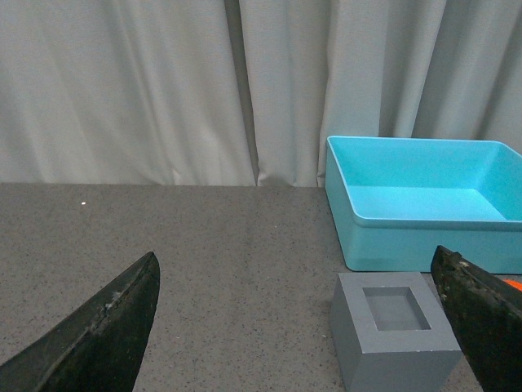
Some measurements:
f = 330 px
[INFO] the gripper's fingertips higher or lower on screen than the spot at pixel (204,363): higher
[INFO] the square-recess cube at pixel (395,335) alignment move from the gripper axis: right: 4in and down: 7in
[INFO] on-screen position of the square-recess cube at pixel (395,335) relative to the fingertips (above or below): below
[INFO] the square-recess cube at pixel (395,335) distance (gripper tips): 9in
